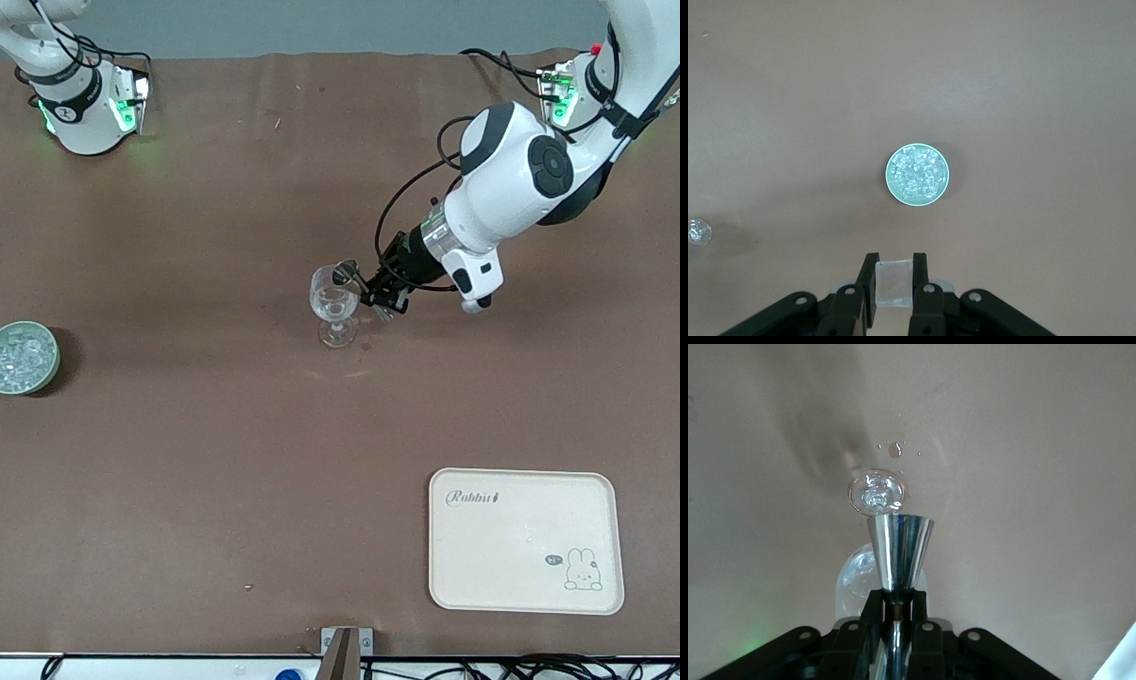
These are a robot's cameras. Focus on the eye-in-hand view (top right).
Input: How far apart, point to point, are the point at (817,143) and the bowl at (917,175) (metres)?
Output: My estimate is 0.241 m.
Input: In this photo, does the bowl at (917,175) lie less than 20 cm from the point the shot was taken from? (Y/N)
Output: N
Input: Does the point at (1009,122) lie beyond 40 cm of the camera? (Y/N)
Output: Y
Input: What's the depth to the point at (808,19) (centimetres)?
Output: About 57.8 cm.
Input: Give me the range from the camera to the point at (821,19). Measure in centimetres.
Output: 57.8 cm.
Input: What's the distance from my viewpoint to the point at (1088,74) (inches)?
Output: 23.0 in or so.
